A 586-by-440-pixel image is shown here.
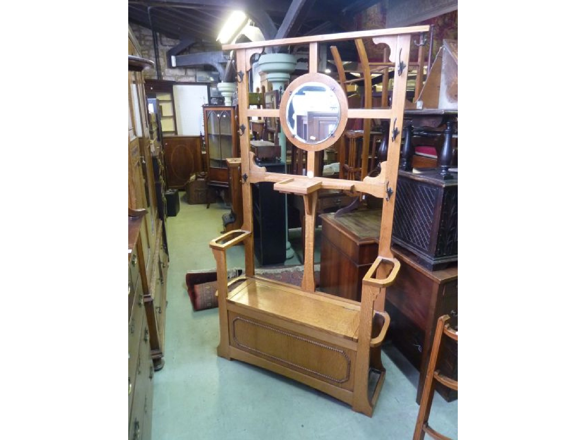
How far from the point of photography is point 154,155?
3.26m

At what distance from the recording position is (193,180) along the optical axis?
18.5 ft

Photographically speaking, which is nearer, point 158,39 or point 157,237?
point 157,237

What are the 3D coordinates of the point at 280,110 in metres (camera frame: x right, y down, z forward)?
(-0.07, -0.59, 1.76)

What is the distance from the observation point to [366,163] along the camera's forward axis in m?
2.80

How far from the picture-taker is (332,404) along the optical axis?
5.80ft

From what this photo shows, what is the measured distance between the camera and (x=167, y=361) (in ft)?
6.79

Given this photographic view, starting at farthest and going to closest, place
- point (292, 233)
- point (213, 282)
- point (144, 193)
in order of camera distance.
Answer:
point (292, 233)
point (213, 282)
point (144, 193)

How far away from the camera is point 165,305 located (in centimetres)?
260

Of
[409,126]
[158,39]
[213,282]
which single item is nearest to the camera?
[409,126]

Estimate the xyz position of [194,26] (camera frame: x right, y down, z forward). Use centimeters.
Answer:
(-166, -327, 558)

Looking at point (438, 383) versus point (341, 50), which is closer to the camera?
point (438, 383)

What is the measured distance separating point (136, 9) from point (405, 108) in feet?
16.2

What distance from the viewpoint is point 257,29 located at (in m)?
4.68

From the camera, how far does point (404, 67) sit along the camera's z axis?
1.43 metres

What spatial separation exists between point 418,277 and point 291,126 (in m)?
1.04

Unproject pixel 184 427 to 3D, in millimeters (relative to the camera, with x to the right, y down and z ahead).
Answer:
(-540, 1029, 1634)

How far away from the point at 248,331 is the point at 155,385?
1.96ft

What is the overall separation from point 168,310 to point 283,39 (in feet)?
6.87

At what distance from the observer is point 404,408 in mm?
1755

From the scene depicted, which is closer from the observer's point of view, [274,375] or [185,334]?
[274,375]

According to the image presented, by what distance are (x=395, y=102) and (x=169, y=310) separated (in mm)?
2208

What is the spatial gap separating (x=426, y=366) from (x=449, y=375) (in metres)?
0.14
